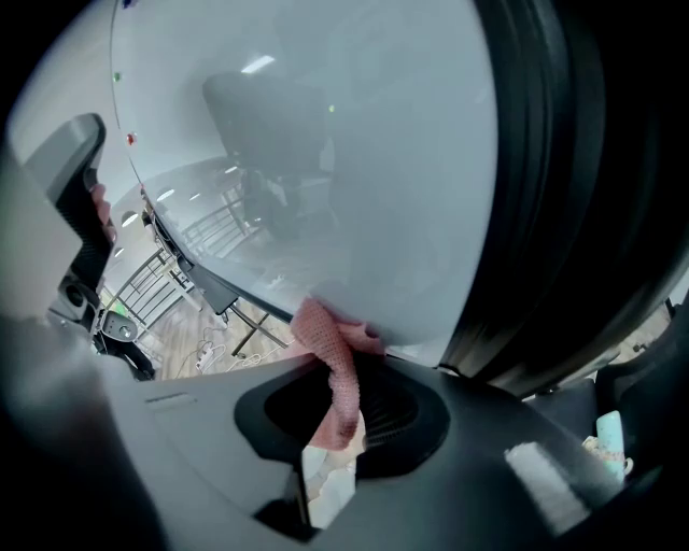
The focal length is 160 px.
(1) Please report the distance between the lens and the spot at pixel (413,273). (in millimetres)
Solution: 65 millimetres
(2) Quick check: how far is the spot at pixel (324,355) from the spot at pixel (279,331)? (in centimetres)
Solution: 133.8 centimetres
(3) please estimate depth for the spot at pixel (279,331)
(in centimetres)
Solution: 123.2 centimetres
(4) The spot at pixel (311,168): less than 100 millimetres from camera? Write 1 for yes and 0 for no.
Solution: 1
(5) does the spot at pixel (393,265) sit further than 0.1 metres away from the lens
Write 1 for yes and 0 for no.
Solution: 0
